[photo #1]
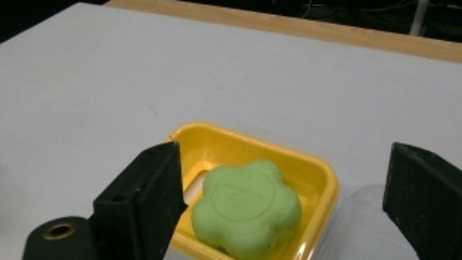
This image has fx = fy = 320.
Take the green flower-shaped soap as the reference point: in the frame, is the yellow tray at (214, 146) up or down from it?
up

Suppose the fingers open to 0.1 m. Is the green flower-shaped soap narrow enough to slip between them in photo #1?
yes

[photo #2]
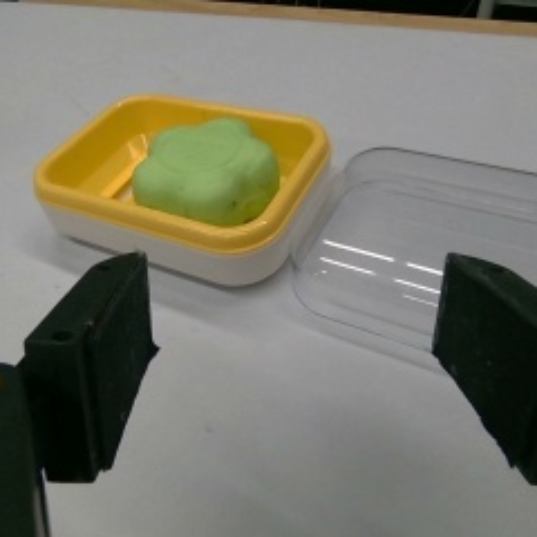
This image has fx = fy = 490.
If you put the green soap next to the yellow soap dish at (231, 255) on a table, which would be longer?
the yellow soap dish

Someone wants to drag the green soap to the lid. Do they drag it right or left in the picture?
right

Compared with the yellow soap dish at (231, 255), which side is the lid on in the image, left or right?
right

